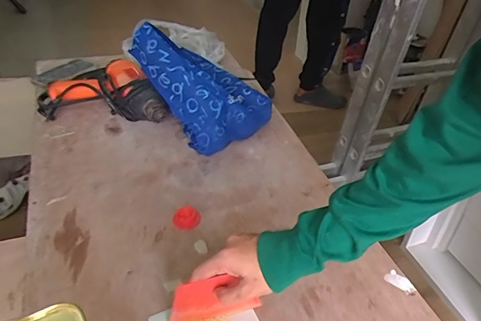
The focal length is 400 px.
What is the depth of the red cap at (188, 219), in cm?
64.6
